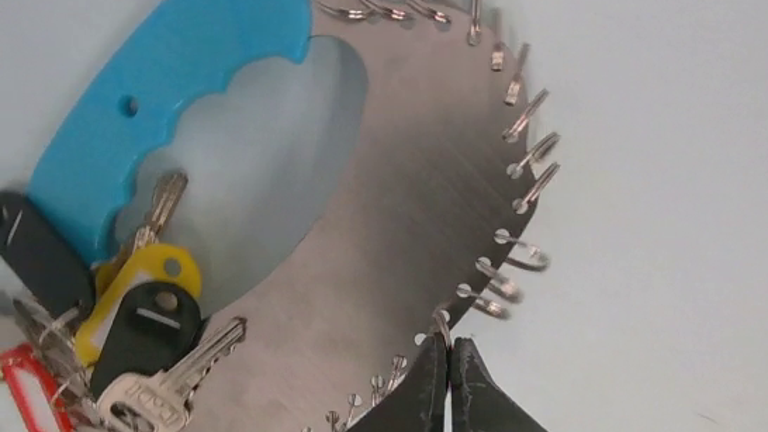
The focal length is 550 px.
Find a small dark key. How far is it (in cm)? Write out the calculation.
Location: (38, 255)
Edge pixels: (18, 277), (62, 237)
Size in pixels = sqrt((62 - 18)^2 + (277 - 237)^2) = 59 px
Actual size: about 1.9 cm
Distance from the camera = focal length * actual size / size in pixels = 550 * 1.9 / 59 = 17.7 cm
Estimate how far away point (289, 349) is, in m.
0.172
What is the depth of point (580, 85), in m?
0.171
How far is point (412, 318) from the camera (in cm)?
17.0
